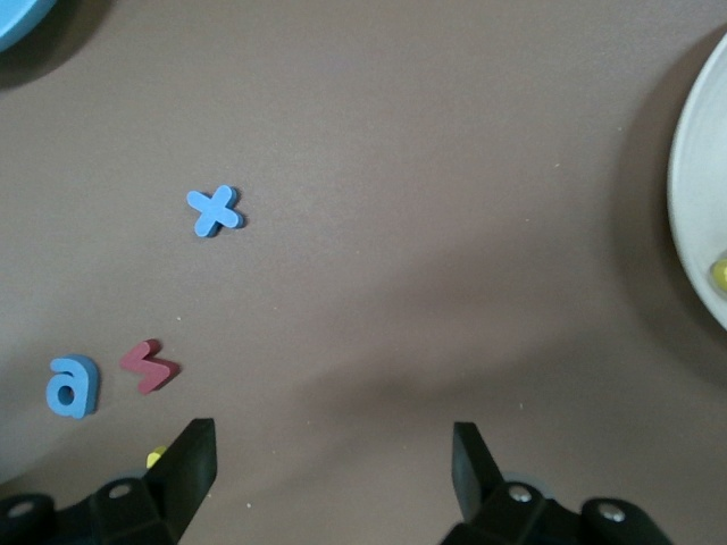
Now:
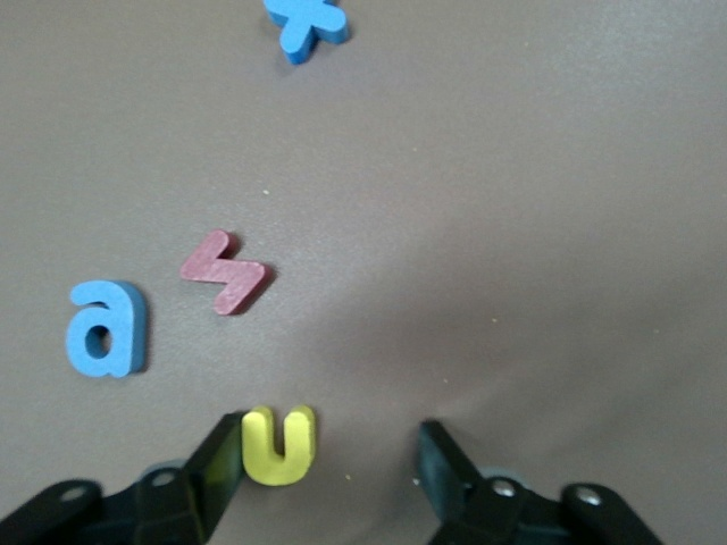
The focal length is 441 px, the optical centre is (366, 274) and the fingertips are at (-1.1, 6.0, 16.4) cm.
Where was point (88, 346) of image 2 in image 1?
[59, 397]
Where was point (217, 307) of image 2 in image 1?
[141, 387]
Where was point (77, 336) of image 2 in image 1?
[53, 390]
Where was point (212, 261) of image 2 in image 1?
[139, 361]
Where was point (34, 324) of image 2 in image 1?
[25, 379]
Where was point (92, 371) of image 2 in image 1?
[61, 412]
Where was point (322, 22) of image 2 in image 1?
[223, 219]
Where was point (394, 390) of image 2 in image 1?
[252, 438]
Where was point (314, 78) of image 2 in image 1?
[215, 249]
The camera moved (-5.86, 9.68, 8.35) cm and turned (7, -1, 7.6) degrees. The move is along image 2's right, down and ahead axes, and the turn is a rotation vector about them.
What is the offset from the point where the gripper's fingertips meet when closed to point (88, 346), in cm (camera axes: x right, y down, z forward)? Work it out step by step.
In image 1: (59, 397)
Lens distortion: small
Without the rotation = (59, 397) rotated by (-7, 1, -7.6) degrees = (79, 497)
Disparity in y = 497 - 346 = 151 px
Pixels from centre = 497 - 274 = 223 px
Depth = (focal length * move down - pixels from centre * move ahead) / disparity = (441 * 9.68 - 223 * 8.35) / 151 = (4268.88 - 1862.05) / 151 = 2406.83 / 151 = 15.9 cm
Right of the camera = (x - centre x) * depth / focal length = (88 - 366) * 15.9 / 441 = -10.0 cm
Down from the camera = (y - centre y) * depth / focal length = (346 - 274) * 15.9 / 441 = 2.6 cm
Offset = (right, down, depth) - fingertips = (-10.0, 2.6, 15.9) - (-1.1, 6.0, 16.4) = (-8.9, -3.4, -0.5) cm
Would closing now pinch that exact spot? no
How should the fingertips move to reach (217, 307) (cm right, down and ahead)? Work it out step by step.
In image 1: (141, 387)
Lens distortion: small
Without the rotation = (141, 387) rotated by (-7, 1, -7.6) degrees = (162, 475)
Disparity in y = 475 - 307 = 168 px
Pixels from centre = 475 - 274 = 201 px
Depth = (focal length * move down - pixels from centre * move ahead) / disparity = (441 * 9.68 - 201 * 8.35) / 168 = (4268.88 - 1678.35) / 168 = 2590.53 / 168 = 15.4 cm
Right of the camera = (x - centre x) * depth / focal length = (217 - 366) * 15.4 / 441 = -5.2 cm
Down from the camera = (y - centre y) * depth / focal length = (307 - 274) * 15.4 / 441 = 1.2 cm
Offset = (right, down, depth) - fingertips = (-5.2, 1.2, 15.4) - (-1.1, 6.0, 16.4) = (-4.1, -4.8, -1.0) cm
Would closing now pinch that exact spot? no
